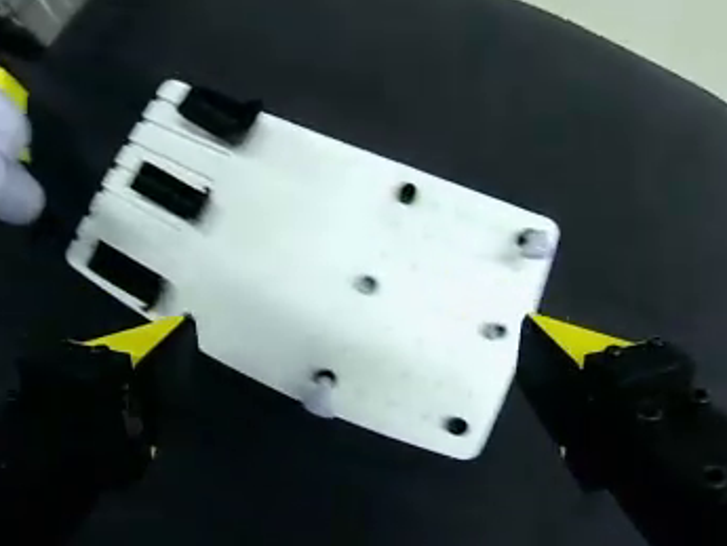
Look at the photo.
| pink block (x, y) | Pink block not visible. |
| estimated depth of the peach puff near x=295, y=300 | Not in the image. |
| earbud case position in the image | Not in frame. |
